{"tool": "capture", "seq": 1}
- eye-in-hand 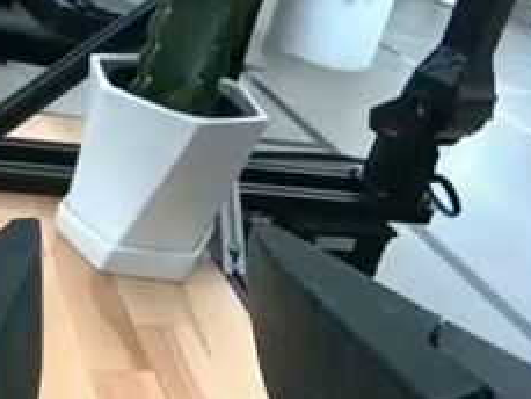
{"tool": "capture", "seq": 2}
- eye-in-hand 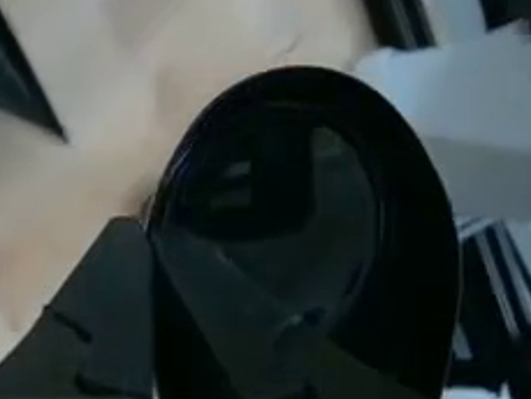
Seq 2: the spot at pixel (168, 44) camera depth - 14 inches
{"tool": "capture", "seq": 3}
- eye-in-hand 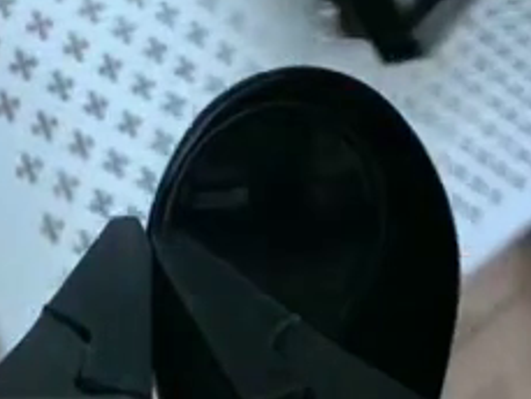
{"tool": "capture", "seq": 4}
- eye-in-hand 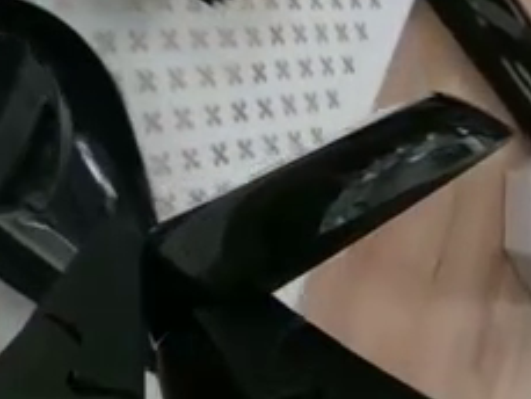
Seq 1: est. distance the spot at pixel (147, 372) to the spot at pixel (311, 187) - 13 inches
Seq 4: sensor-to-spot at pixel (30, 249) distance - 6 inches
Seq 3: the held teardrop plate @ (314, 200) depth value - 5 inches
